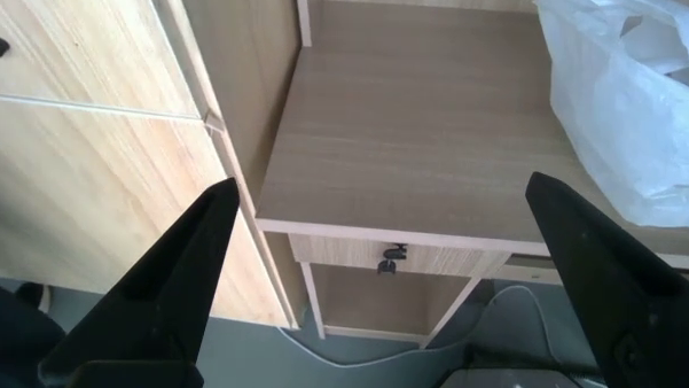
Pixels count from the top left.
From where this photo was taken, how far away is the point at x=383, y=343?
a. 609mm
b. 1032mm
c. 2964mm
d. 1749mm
b

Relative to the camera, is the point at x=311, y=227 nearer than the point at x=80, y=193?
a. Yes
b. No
a

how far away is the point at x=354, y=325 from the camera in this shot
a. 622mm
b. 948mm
b

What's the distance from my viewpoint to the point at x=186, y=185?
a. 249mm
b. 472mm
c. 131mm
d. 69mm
b

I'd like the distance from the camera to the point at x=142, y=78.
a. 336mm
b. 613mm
a

